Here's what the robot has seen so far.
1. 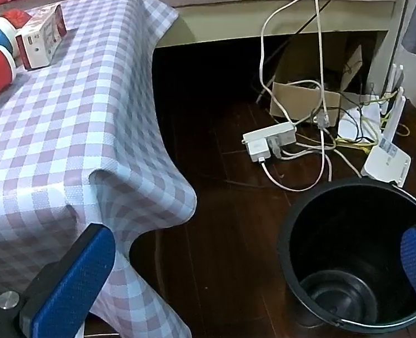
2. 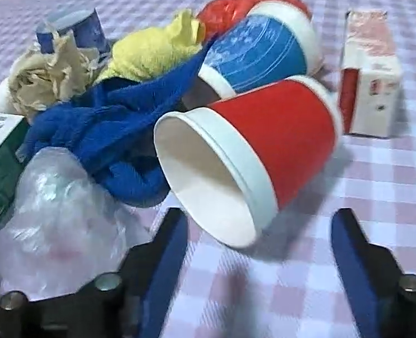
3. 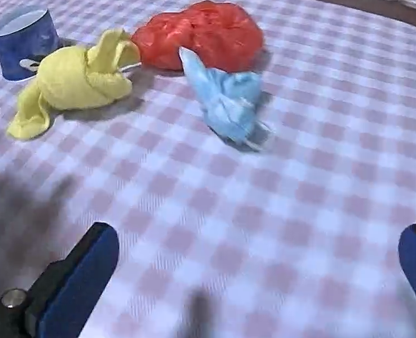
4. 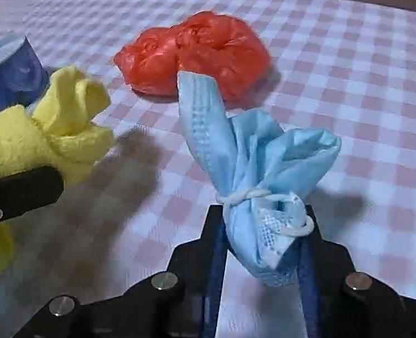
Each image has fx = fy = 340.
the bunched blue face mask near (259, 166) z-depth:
0.114 m
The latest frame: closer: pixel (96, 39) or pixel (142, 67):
pixel (142, 67)
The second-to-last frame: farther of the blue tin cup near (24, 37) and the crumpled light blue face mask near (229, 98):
the blue tin cup
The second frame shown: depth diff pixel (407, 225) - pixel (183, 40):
-0.094 m
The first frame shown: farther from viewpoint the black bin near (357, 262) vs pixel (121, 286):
the black bin near (357, 262)
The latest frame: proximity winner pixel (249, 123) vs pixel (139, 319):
pixel (139, 319)
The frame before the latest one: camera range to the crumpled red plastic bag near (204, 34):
0.256 m
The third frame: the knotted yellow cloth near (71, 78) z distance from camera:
0.230 m
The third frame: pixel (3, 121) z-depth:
0.270 m
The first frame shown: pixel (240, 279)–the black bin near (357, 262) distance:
0.224 m
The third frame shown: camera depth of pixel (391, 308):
0.146 m
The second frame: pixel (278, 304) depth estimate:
0.147 m
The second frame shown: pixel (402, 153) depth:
0.192 m
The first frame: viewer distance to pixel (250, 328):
0.569 m
